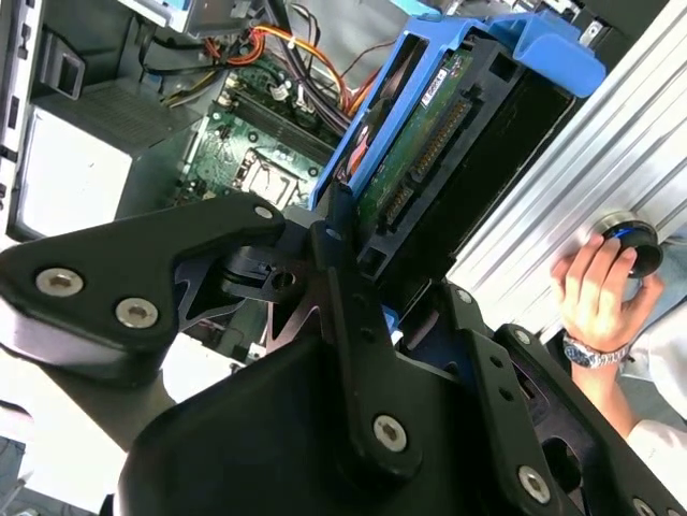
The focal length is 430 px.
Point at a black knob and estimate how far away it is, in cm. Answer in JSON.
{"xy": [632, 238], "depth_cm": 45.4}
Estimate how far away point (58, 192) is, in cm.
35.4
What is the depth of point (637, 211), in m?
0.478
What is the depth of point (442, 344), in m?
0.111
